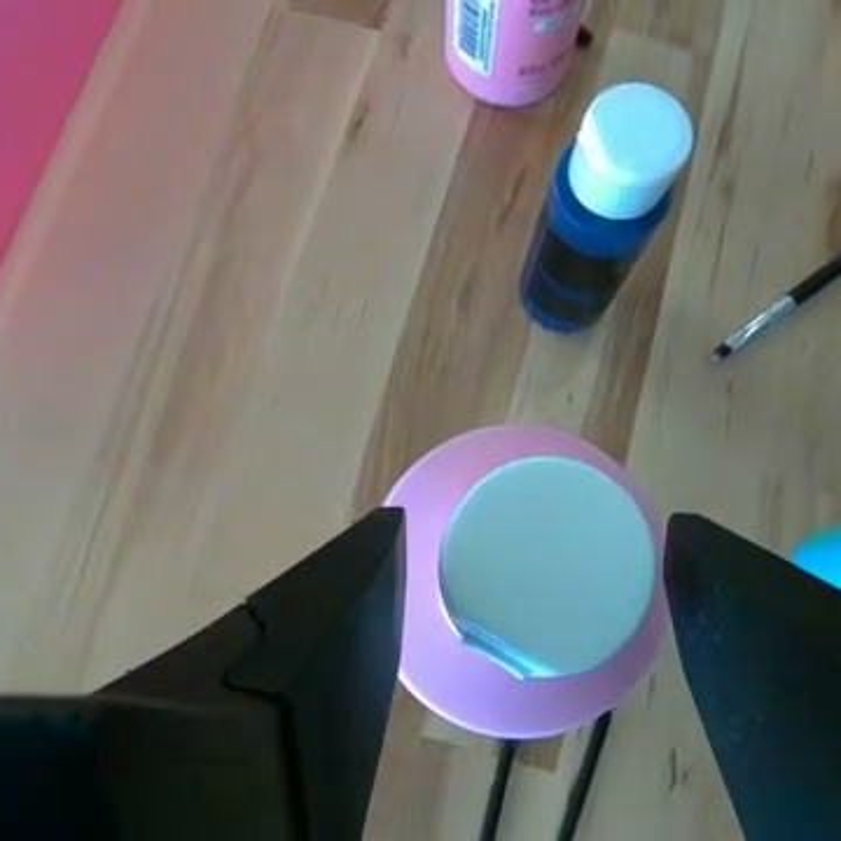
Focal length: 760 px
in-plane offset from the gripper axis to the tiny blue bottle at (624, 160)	2.6 cm to the right; 5.4 cm up
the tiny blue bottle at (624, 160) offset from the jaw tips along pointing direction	9.5 cm
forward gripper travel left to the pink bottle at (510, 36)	19.2 cm
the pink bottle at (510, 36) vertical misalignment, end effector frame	9.3 cm up
